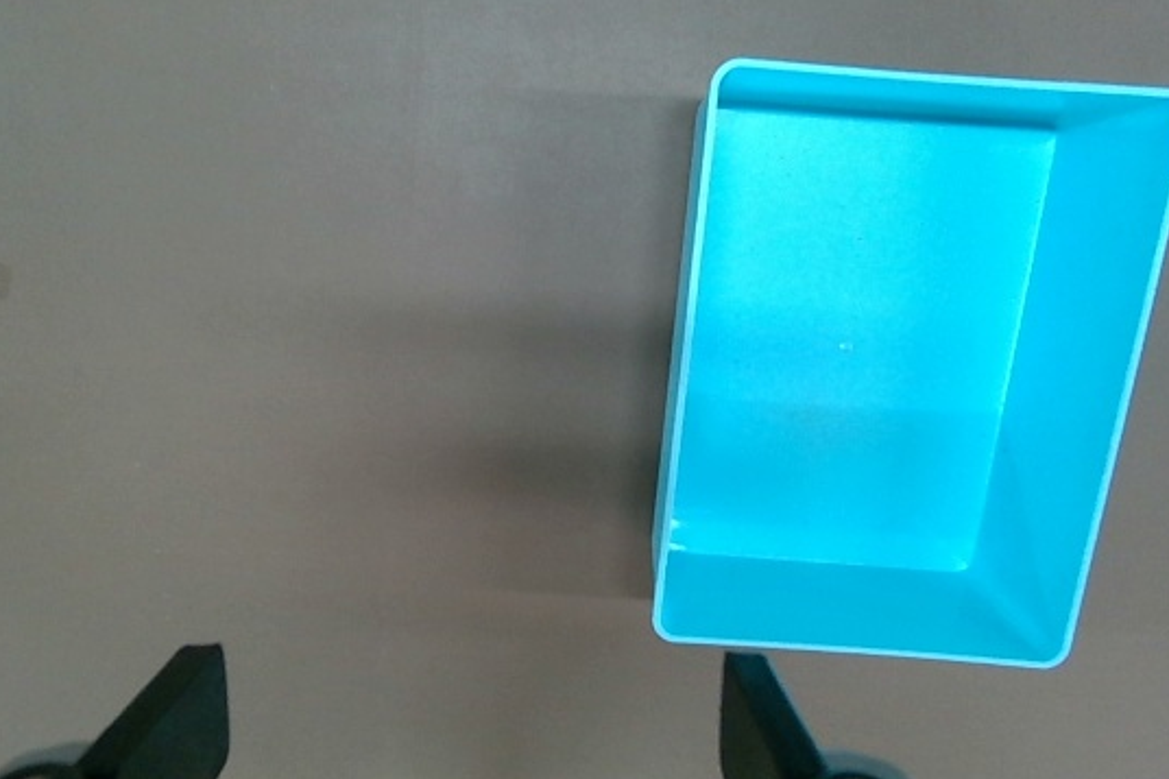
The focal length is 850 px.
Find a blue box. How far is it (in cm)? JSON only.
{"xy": [921, 254], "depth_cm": 53.6}
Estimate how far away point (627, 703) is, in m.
0.608
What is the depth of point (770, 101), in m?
0.507
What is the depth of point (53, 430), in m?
0.573
